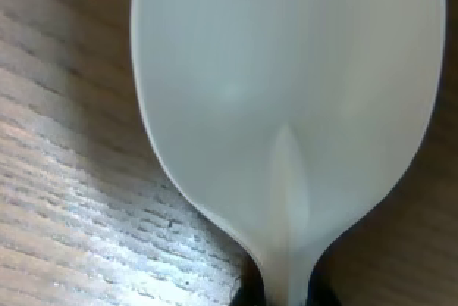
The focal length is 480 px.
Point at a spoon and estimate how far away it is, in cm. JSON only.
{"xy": [286, 28], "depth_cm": 6.5}
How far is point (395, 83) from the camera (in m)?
0.07
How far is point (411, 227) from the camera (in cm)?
8.6
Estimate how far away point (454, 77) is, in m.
0.07
